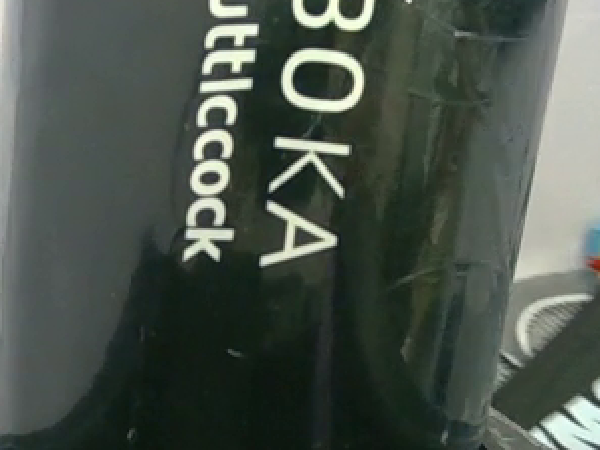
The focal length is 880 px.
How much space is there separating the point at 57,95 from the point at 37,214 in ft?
0.04

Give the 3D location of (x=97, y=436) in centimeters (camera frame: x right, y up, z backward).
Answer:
(-2.0, -2.1, -8.4)

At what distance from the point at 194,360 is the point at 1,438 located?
0.090 feet

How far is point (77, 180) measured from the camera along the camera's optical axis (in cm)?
8.3

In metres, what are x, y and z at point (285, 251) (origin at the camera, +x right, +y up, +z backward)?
(-0.001, -0.003, -0.080)

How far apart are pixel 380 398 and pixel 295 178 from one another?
0.02 meters

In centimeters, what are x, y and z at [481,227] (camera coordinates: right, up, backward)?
(1.8, 0.0, -8.8)

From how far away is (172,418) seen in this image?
0.08 metres

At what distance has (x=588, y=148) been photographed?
0.86 meters

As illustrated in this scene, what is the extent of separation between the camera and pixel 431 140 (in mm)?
82

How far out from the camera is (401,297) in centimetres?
8.4

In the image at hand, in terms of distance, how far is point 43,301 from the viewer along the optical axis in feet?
0.28

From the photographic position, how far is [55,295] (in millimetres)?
85

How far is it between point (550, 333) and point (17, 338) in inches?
27.17

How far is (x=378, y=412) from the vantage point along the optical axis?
86 millimetres

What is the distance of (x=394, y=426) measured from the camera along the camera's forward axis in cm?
8.7

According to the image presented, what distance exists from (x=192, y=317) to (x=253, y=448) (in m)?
0.01
